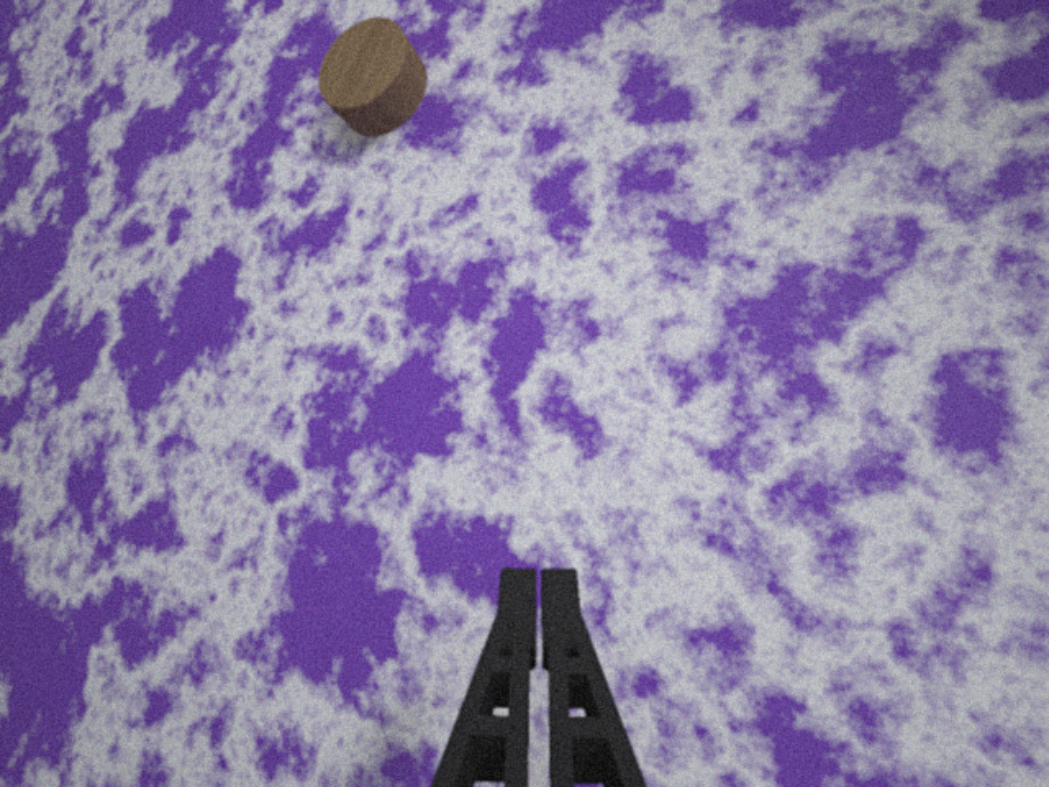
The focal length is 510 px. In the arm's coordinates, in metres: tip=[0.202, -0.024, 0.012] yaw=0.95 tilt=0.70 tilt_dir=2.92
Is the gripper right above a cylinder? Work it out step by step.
Cylinder: pixel (372, 77)
Going straight down, the gripper lands at: (599, 551)
Gap right in the image ~ -0.099 m
Gap up in the image ~ 0.212 m
Image right, in the arm's axes = (cos(yaw), sin(yaw)) = (cos(0.95), sin(0.95)) = (0.582, 0.813)
Image up, in the arm's axes = (-sin(yaw), cos(yaw)) = (-0.813, 0.582)
Move = gap right * image right + gap up * image up = -0.099 * (0.582, 0.813) + 0.212 * (-0.813, 0.582) = (-0.230, 0.043) m
Target = tip + move = (0.202, -0.024) + (-0.230, 0.043) = (-0.028, 0.019) m
Distance to move = sqrt((-0.230)**2 + 0.043**2) = 0.234 m
Lined up (within 0.02 m)? 0.234 >= 0.02, so no
